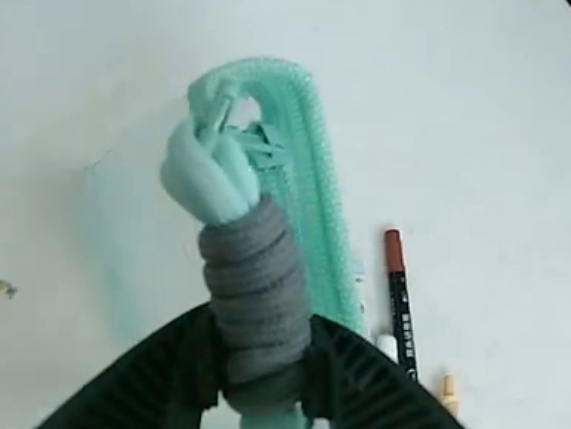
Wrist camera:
How far is the surface at (403,301) away from the pencil at pixel (398,293) (millimeters)?
Around 5 millimeters.
Tell me the distance between the surface at (410,46) and the surface at (0,30). (Unit: millimeters)
Around 253 millimeters.
please estimate depth for the pencil at pixel (398,293)
(Unit: millimeters)
Around 382 millimeters.
Tell me how far into the scene the surface at (403,301) sits, measured from the camera. (Unit: millimeters)
Around 381 millimeters.
what depth is the surface at (494,14) at
(Unit: millimeters)
Around 474 millimeters.
As seen in the photo, which lies farther from the camera: the surface at (410,46) or the surface at (406,358)?
The surface at (410,46).
In this photo, does the surface at (80,139) lie less than 500 millimeters from the point the shot was taken from?
Yes.
Which is the more faraway one, the surface at (0,30) or the surface at (76,413)?
The surface at (0,30).
